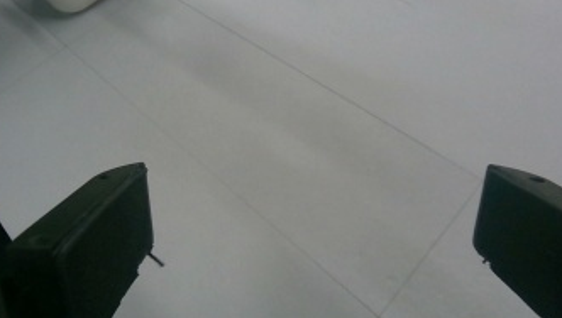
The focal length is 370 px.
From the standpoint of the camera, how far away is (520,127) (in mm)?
211

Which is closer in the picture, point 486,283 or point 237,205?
point 486,283

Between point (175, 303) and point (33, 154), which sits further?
point (33, 154)

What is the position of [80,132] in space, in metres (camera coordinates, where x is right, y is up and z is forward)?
(-0.138, 0.018, 0.251)

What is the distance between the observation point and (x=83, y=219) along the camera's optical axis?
0.228ft

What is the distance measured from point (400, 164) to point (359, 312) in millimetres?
84

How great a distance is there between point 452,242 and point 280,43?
17.5cm

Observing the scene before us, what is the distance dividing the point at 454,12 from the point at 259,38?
0.461 ft

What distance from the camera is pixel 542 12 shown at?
253 mm

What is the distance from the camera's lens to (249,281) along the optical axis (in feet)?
0.618

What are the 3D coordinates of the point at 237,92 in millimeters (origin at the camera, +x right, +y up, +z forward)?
(-29, 46, 251)

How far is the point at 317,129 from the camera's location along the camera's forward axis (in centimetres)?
22.8

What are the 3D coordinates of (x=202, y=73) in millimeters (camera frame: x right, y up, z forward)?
(-56, 61, 263)

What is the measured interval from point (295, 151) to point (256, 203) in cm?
4.0

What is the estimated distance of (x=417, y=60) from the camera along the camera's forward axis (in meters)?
0.245

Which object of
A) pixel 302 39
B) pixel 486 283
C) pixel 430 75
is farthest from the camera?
pixel 302 39

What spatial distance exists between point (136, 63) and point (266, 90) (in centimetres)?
10.7

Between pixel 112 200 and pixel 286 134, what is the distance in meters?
0.158

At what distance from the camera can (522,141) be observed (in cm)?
20.7

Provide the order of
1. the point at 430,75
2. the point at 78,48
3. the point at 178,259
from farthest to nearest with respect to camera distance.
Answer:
the point at 78,48, the point at 430,75, the point at 178,259

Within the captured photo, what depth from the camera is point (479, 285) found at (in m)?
0.174

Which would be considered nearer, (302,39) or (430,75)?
(430,75)

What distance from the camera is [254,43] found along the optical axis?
27.2cm
